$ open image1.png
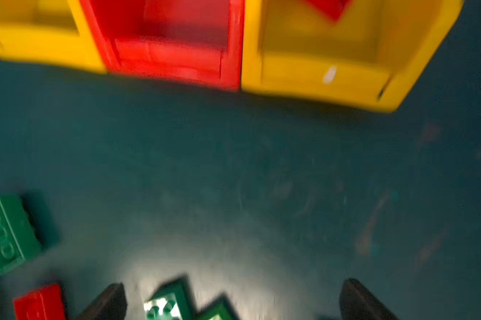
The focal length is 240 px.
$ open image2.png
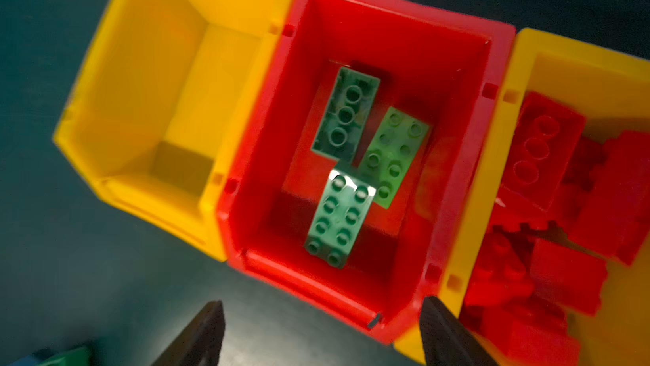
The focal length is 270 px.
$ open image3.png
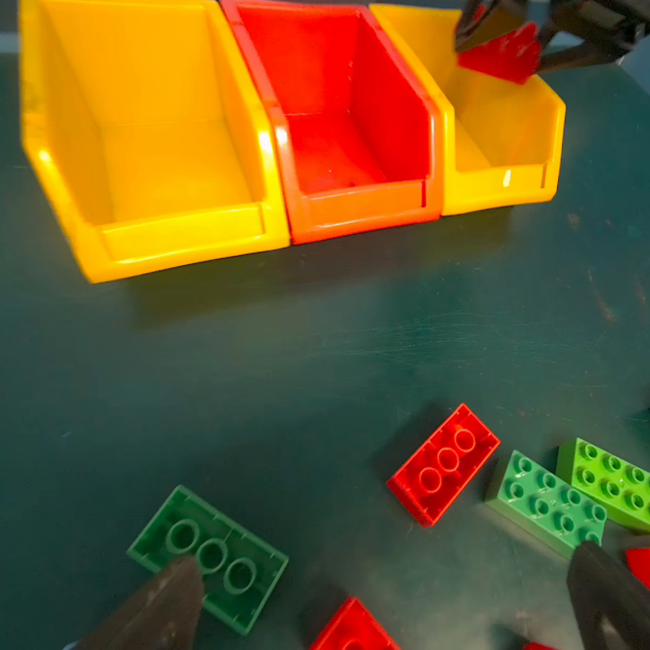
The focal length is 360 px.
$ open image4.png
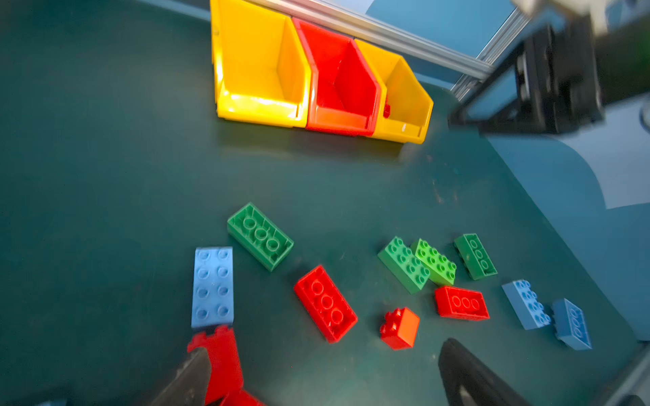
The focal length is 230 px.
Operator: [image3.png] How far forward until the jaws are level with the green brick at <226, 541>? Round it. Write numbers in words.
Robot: Two inches
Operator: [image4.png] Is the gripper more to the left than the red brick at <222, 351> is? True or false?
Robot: False
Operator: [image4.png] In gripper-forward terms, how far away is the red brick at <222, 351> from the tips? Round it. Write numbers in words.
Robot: Two inches
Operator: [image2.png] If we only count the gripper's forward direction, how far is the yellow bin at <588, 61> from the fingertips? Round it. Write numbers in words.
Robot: Three inches
